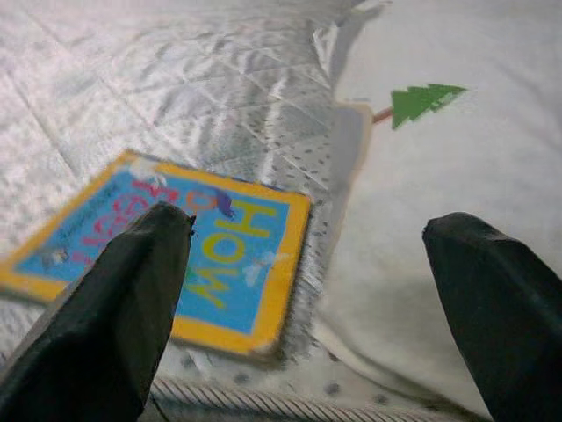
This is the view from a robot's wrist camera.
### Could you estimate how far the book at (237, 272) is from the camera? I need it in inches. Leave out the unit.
10.1

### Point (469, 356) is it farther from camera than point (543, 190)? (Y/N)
N

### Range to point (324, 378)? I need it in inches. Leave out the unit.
8.3

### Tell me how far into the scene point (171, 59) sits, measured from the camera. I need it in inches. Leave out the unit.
23.0

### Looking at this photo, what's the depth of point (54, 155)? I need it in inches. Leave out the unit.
13.8

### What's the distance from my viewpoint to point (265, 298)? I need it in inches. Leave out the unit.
9.6

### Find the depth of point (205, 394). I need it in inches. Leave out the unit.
7.8

